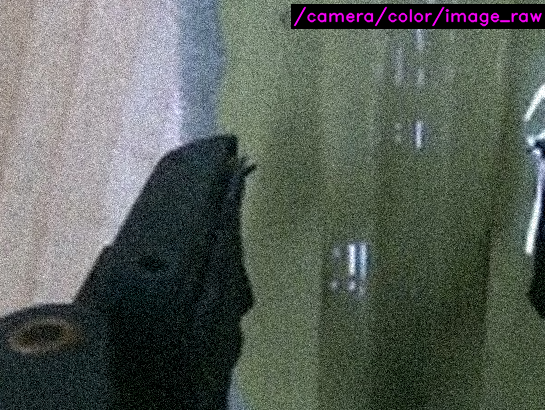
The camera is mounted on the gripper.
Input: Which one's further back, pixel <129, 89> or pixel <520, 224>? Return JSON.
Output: {"answer": "pixel <129, 89>"}
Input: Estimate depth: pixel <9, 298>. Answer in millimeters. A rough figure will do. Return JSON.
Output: {"answer_mm": 176}
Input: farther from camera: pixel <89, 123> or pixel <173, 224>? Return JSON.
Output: {"answer": "pixel <89, 123>"}
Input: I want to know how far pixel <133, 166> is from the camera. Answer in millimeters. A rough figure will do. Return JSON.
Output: {"answer_mm": 162}
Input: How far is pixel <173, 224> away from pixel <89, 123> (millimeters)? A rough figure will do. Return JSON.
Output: {"answer_mm": 85}
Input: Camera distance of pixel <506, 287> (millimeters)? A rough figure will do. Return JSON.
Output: {"answer_mm": 96}
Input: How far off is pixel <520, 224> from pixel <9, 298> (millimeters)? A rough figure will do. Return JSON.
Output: {"answer_mm": 120}
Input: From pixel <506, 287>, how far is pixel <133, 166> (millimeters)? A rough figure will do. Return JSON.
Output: {"answer_mm": 88}
